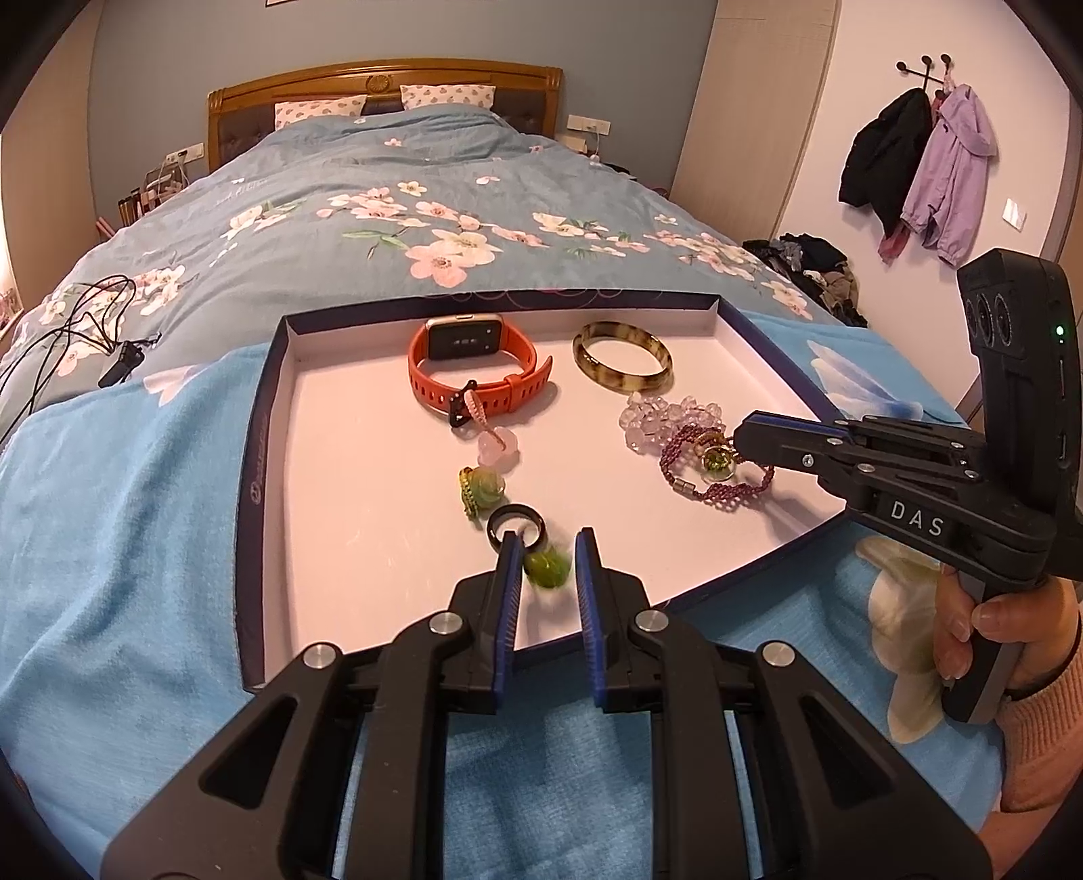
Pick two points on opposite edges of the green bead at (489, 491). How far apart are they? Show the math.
Physical size ≈ 1.7 cm
Edges: (481, 466), (494, 507)
Apparent size = √((494 - 481)² + (507 - 466)²) = 43 px
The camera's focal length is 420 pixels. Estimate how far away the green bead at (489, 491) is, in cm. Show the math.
Distance from the camera = focal length · physical size / apparent size = 420 · 1.7 / 43 = 16.6 cm
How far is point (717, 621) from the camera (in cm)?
14.2
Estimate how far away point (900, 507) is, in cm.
9.3
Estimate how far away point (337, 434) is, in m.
0.176
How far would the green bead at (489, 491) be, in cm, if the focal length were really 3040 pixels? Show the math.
Distance from the camera = focal length · physical size / apparent size = 3040 · 1.7 / 43 = 120.2 cm
